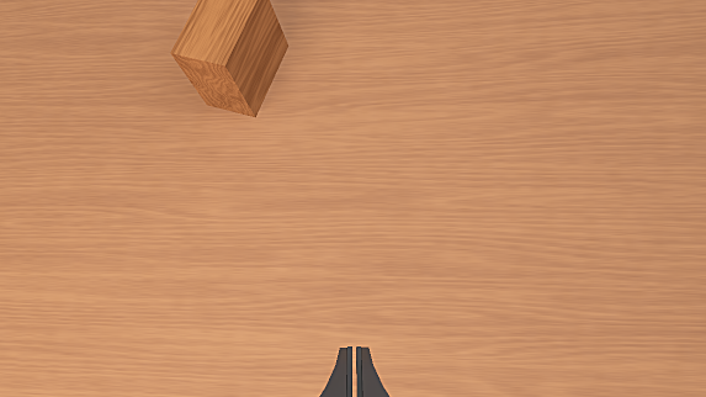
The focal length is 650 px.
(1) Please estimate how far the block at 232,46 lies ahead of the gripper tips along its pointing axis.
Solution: 27.0 centimeters
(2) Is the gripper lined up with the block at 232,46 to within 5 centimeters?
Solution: No
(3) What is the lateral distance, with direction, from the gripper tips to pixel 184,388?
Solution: 10.6 centimeters to the left
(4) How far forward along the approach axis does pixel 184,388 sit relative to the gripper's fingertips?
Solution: 18.6 centimeters
